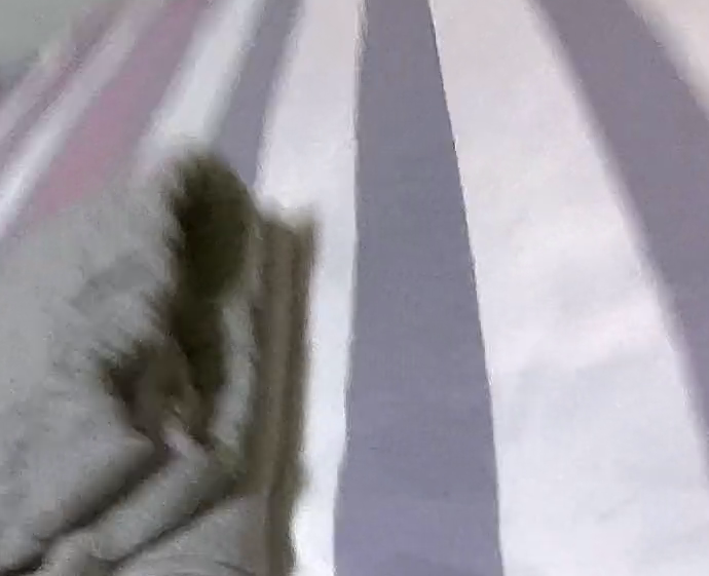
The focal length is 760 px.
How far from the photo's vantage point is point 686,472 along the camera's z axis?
0.186 m

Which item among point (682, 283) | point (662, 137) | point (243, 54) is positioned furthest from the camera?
point (243, 54)

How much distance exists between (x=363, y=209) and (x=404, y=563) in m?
0.179

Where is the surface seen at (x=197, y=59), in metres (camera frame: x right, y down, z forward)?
(-0.130, -0.208, 0.647)

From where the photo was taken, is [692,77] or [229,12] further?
[229,12]

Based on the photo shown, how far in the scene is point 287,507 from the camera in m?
0.236

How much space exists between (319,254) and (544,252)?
10.5cm

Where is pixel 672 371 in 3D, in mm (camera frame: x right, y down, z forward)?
(95, 20, 211)

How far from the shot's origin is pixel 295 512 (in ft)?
0.764

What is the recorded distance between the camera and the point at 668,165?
0.273 meters

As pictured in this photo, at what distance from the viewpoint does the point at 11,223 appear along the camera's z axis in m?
0.590

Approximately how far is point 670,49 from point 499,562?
10.16 inches

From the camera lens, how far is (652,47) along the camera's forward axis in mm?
335

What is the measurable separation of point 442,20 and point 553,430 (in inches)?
12.74

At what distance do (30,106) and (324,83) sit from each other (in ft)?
1.948

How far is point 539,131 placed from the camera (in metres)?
0.325

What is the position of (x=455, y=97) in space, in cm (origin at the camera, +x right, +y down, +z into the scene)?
(5.4, -9.9, 38.0)

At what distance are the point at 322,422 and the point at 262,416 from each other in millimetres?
22

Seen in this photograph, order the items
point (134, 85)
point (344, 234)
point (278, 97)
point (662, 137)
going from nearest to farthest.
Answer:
1. point (662, 137)
2. point (344, 234)
3. point (278, 97)
4. point (134, 85)

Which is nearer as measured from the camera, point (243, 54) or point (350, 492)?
point (350, 492)

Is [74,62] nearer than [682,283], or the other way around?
[682,283]

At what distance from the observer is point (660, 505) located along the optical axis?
18.3cm

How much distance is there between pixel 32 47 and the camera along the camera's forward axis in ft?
5.925
